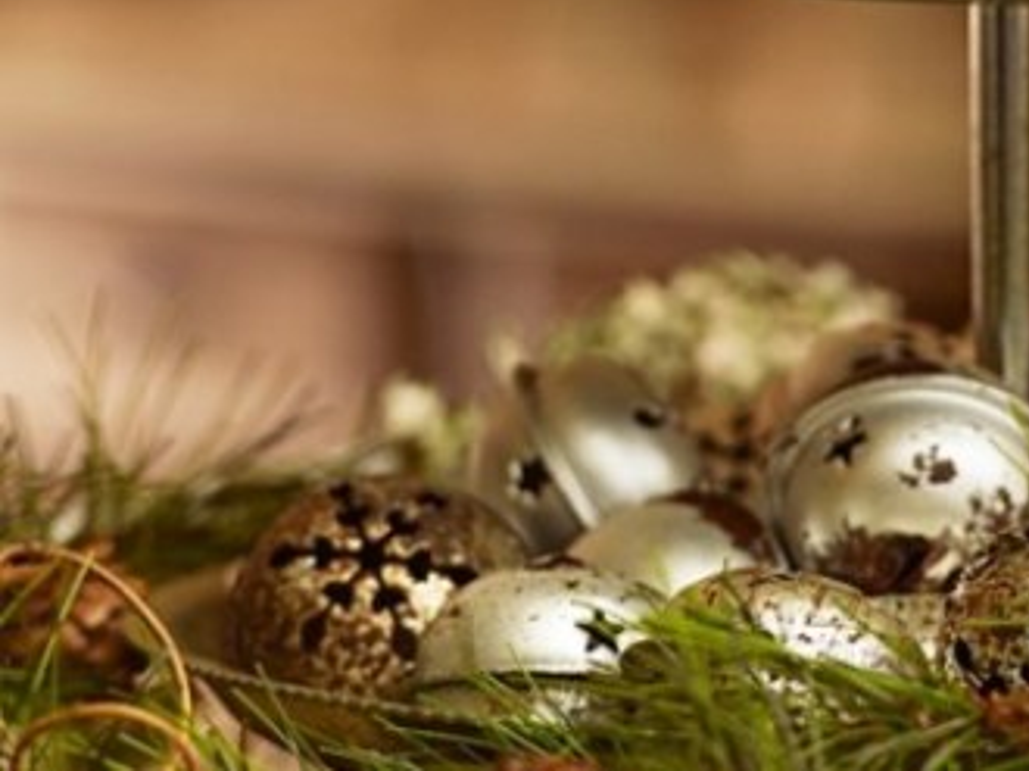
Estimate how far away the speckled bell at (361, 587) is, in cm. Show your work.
Endpoints: (242, 564), (522, 564)
Actual span ≈ 4.5 cm
Span in pixels = 522 - 242 = 280 px
Focal length ≈ 8070 px
Depth = focal length · actual span / span in pixels = 8070 · 4.5 / 280 = 129.7 cm
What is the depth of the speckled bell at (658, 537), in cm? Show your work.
Endpoints: (579, 564), (756, 519)
Actual span ≈ 3.0 cm
Span in pixels = √((756 - 579)² + (564 - 519)²) = 183 px
Depth = focal length · actual span / span in pixels = 8070 · 3.0 / 183 = 132.3 cm
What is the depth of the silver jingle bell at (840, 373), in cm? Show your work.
Endpoints: (752, 424), (963, 343)
Actual span ≈ 3.9 cm
Span in pixels = √((963 - 752)² + (424 - 343)²) = 226 px
Depth = focal length · actual span / span in pixels = 8070 · 3.9 / 226 = 139.3 cm
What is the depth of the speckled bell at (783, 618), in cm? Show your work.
Endpoints: (691, 586), (902, 657)
Actual span ≈ 3.4 cm
Span in pixels = √((902 - 691)² + (657 - 586)²) = 223 px
Depth = focal length · actual span / span in pixels = 8070 · 3.4 / 223 = 123.0 cm
